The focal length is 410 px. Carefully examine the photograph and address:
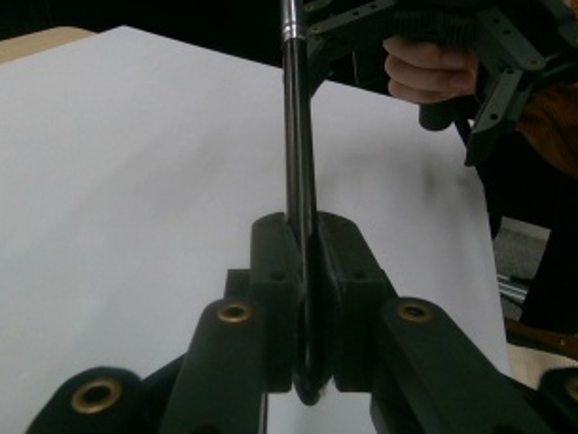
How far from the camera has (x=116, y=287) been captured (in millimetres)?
220

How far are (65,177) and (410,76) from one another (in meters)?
0.244

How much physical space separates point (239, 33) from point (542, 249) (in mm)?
1299

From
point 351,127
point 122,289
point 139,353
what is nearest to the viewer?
point 139,353

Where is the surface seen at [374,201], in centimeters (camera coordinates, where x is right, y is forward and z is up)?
(6.9, 34.0, 1.2)

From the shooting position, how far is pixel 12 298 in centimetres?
20.0

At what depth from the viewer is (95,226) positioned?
0.253 m

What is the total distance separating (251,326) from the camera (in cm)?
6.7

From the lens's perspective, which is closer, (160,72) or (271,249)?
(271,249)

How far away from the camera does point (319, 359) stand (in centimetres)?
8.9

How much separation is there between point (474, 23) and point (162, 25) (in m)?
1.078

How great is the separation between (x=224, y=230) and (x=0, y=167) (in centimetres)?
16.7

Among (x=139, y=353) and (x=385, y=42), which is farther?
(x=385, y=42)

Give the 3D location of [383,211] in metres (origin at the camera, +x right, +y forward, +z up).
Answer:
(0.075, 0.333, 0.004)

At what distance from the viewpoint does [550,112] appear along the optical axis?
0.981 feet

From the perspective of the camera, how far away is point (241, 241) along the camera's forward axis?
271 millimetres

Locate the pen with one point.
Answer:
(296, 144)

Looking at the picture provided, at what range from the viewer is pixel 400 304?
0.244 feet
